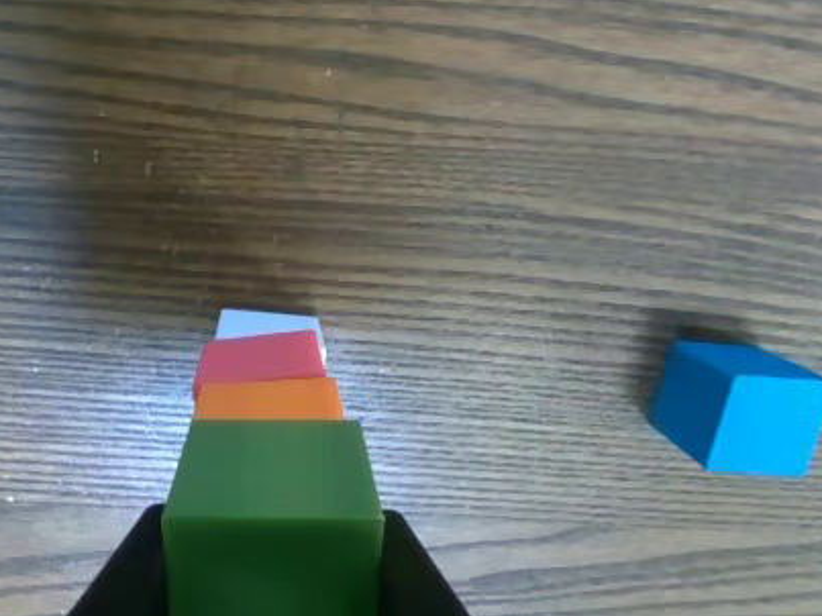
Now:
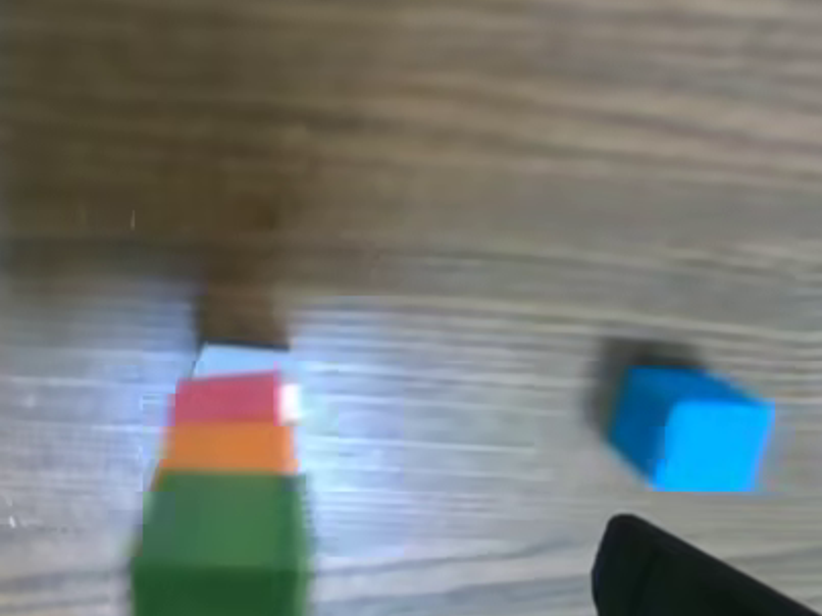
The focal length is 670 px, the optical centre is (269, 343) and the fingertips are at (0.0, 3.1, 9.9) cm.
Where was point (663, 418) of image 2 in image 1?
[714, 393]
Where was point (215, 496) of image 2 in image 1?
[259, 445]
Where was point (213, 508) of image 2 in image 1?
[258, 458]
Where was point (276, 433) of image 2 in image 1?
[322, 383]
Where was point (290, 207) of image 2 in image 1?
[317, 158]
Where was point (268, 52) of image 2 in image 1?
out of view
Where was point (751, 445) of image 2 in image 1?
[807, 424]
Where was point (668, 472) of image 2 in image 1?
[715, 451]
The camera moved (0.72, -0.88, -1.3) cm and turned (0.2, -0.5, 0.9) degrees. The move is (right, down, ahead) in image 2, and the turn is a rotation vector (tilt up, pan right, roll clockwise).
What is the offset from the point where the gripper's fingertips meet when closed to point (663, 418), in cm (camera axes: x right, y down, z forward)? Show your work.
Match in image 1: (714, 393)
Lens distortion: small
Without the rotation = (714, 393) rotated by (-0.2, 0.5, -0.9) degrees = (723, 389)
Disparity in x = 723 - 663 = 60 px
Pixels from centre = 723 - 269 = 454 px
Depth = (focal length * move right - pixels from centre * move ahead) / disparity = (670 * 0.72 - 454 * (-1.3)) / 60 = (482.4 - (-590.2)) / 60 = 1072.6 / 60 = 17.9 cm
Right of the camera = (x - centre x) * depth / focal length = (663 - 269) * 17.9 / 670 = 10.5 cm
Down from the camera = (y - centre y) * depth / focal length = (418 - 343) * 17.9 / 670 = 2.0 cm
Offset = (right, down, depth) - fingertips = (10.5, 2.0, 17.9) - (0.0, 3.1, 9.9) = (10.5, -1.1, 8.0) cm
Between the fingers? no
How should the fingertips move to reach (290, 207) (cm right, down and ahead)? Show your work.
Match in image 1: (317, 158)
Lens distortion: small
Without the rotation = (317, 158) rotated by (-0.2, 0.5, -0.9) degrees = (320, 160)
Disparity in y = 160 - 207 = -47 px
Pixels from centre = 160 - 343 = -183 px
Depth = (focal length * move down - pixels from centre * move ahead) / disparity = (670 * (-0.88) - (-183) * (-1.3)) / (-47) = (-589.6 - 237.9) / (-47) = -827.5 / (-47) = 17.6 cm
Right of the camera = (x - centre x) * depth / focal length = (290 - 269) * 17.6 / 670 = 0.6 cm
Down from the camera = (y - centre y) * depth / focal length = (207 - 343) * 17.6 / 670 = -3.6 cm
Offset = (right, down, depth) - fingertips = (0.6, -3.6, 17.6) - (0.0, 3.1, 9.9) = (0.6, -6.7, 7.7) cm
Between the fingers? no
